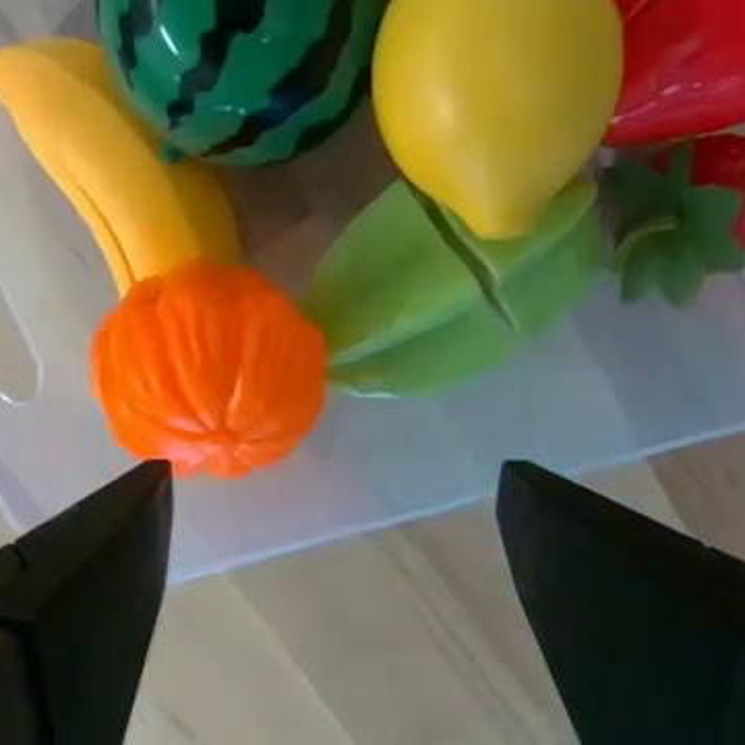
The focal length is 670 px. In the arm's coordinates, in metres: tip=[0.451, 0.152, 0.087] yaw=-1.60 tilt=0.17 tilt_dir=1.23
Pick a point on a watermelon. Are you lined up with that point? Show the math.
Watermelon: at (232, 73)
Spot straight below the gripper: (368, 395)
Offset right in the picture ≈ -0.026 m
Offset up in the picture ≈ 0.068 m
Picture right, in the arm's axes = (cos(yaw), sin(yaw)) = (cos(-1.60), sin(-1.60)) = (-0.029, -1.000)
Picture up, in the arm's axes = (-sin(yaw), cos(yaw)) = (1.000, -0.029)
Move = offset right · picture right + offset up · picture up = -0.026 · (-0.029, -1.000) + 0.068 · (1.000, -0.029) = (0.069, 0.024) m
New position = tip + move = (0.451, 0.152) + (0.069, 0.024) = (0.520, 0.176) m
Length of the move = √(0.069² + 0.024²) = 0.073 m
Lined up (within 0.02 m)? 0.073 ≥ 0.02, so no
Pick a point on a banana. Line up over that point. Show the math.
Banana: at (98, 145)
Spot straight below the gripper: (368, 395)
Offset right in the picture ≈ -0.063 m
Offset up in the picture ≈ 0.057 m
Picture right, in the arm's axes = (cos(yaw), sin(yaw)) = (cos(-1.60), sin(-1.60)) = (-0.029, -1.000)
Picture up, in the arm's axes = (-sin(yaw), cos(yaw)) = (1.000, -0.029)
Move = offset right · picture right + offset up · picture up = -0.063 · (-0.029, -1.000) + 0.057 · (1.000, -0.029) = (0.059, 0.061) m
New position = tip + move = (0.451, 0.152) + (0.059, 0.061) = (0.510, 0.213) m
Length of the move = √(0.059² + 0.061²) = 0.085 m
Already lined up (within 0.02 m)? 0.085 ≥ 0.02, so no
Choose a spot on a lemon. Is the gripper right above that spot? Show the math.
Lemon: at (495, 94)
Spot straight below the gripper: (368, 395)
Offset right in the picture ≈ 0.021 m
Offset up in the picture ≈ 0.063 m
Picture right, in the arm's axes = (cos(yaw), sin(yaw)) = (cos(-1.60), sin(-1.60)) = (-0.029, -1.000)
Picture up, in the arm's axes = (-sin(yaw), cos(yaw)) = (1.000, -0.029)
Move = offset right · picture right + offset up · picture up = 0.021 · (-0.029, -1.000) + 0.063 · (1.000, -0.029) = (0.062, -0.023) m
New position = tip + move = (0.451, 0.152) + (0.062, -0.023) = (0.513, 0.129) m
Length of the move = √(0.062² + (-0.023)²) = 0.066 m
Lined up (within 0.02 m)? 0.066 ≥ 0.02, so no
